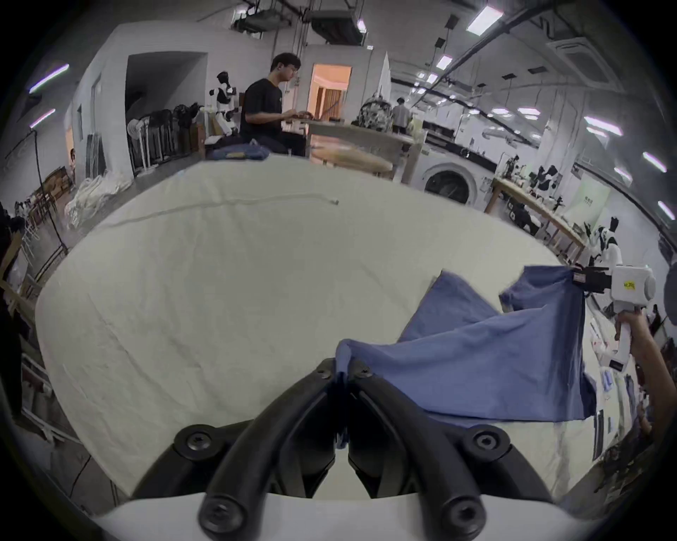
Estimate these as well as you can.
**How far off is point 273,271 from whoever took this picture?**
That's 32.4 centimeters.

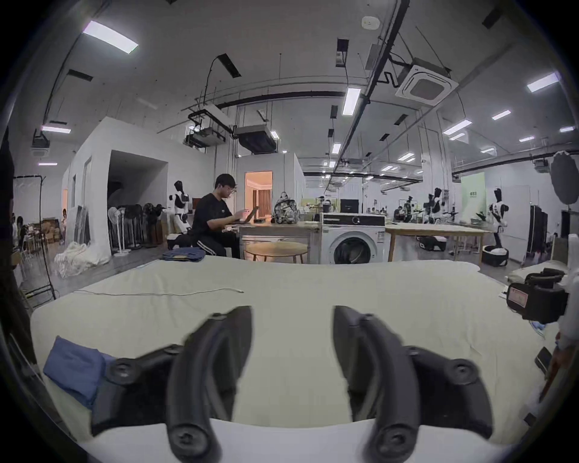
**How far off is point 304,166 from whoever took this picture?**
That's 850.6 centimeters.

